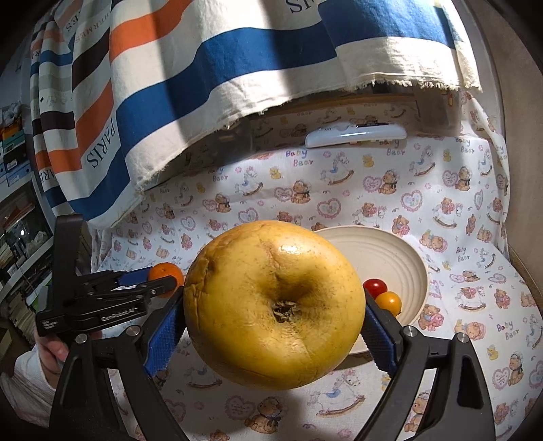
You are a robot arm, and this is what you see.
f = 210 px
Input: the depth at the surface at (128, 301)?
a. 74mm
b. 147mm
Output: b.
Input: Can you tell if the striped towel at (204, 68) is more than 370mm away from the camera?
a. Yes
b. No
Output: b.
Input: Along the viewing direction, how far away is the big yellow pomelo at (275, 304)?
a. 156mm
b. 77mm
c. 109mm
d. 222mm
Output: b.
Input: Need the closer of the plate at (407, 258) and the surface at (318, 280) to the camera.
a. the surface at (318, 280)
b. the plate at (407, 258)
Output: a.
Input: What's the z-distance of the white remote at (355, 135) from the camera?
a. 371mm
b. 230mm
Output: b.
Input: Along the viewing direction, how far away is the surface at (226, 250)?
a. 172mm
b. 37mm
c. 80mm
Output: c.
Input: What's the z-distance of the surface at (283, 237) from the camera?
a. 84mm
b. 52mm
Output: a.
